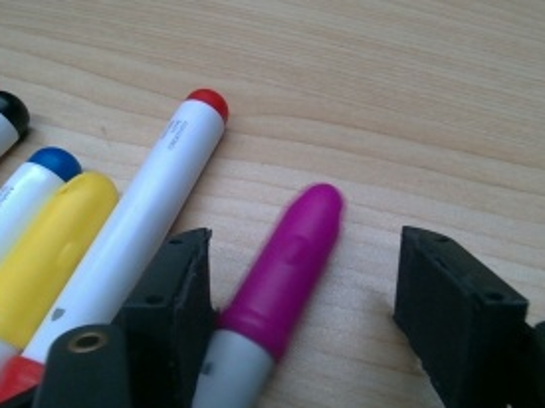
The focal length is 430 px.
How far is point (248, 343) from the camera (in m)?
0.09
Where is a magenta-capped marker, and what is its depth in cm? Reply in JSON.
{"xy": [262, 313], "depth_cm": 9.4}
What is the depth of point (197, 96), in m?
0.13
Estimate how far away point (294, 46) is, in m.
0.17
